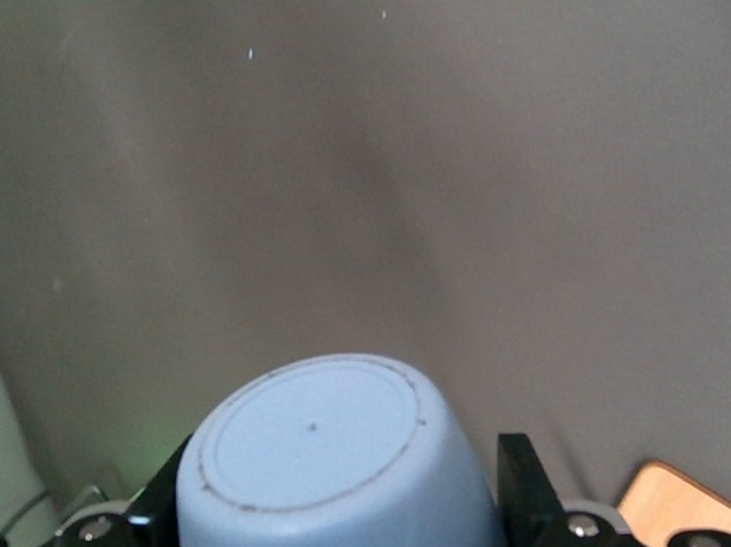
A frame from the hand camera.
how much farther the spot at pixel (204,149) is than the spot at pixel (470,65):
13.8 centimetres.
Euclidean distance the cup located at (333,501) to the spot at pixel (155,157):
64.5 centimetres.
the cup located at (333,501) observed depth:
10.6 centimetres.
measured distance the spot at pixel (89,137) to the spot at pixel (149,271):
17.8 centimetres.
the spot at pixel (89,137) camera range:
73.2 centimetres.
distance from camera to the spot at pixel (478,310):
53.6 centimetres.
